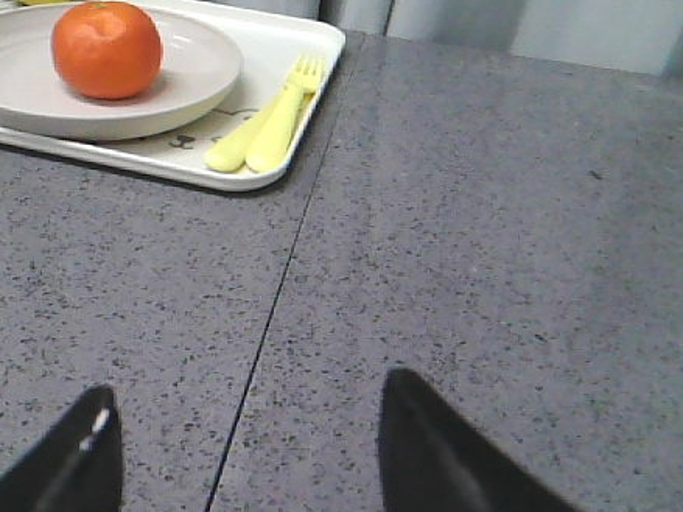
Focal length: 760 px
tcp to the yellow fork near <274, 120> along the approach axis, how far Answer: 37.4 cm or so.
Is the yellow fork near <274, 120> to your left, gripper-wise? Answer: Nope
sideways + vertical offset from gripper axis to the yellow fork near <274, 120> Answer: Move the gripper 1.8 cm right and 3.4 cm down.
